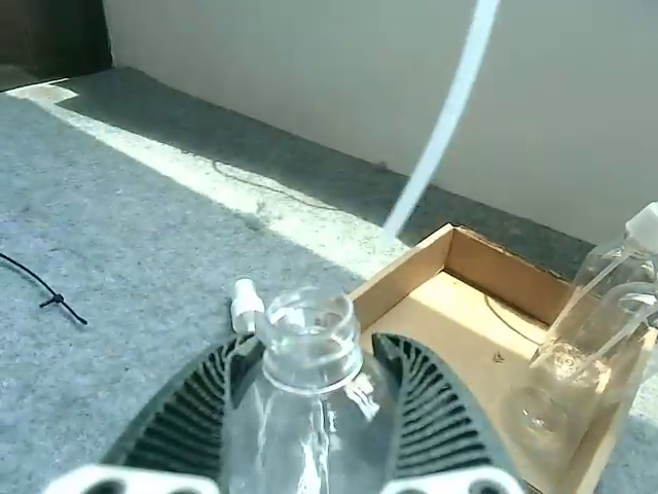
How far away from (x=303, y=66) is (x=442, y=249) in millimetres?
280

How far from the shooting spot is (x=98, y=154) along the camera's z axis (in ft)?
1.59

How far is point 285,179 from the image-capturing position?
1.564 feet

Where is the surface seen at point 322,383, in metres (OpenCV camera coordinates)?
(-0.004, 0.031, 0.107)

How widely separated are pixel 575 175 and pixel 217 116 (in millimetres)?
413

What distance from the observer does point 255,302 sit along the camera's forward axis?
30.7 centimetres

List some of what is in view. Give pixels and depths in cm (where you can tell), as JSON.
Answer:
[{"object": "clear open-necked bottle", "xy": [306, 341]}, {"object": "box", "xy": [473, 325], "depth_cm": 33.1}]

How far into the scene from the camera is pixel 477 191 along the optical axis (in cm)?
46.9

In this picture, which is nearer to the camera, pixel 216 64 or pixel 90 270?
pixel 90 270

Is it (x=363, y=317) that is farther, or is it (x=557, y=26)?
(x=557, y=26)

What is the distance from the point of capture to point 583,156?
402mm

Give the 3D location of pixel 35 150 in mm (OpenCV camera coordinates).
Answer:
(-314, -100, 478)

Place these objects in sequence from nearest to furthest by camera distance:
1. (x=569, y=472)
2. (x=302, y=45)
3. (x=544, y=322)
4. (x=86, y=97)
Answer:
(x=569, y=472) → (x=544, y=322) → (x=302, y=45) → (x=86, y=97)

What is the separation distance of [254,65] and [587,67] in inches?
14.05

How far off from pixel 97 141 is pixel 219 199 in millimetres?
180

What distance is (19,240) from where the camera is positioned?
0.37 metres

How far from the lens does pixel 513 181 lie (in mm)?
445

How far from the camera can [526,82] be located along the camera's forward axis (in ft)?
1.31
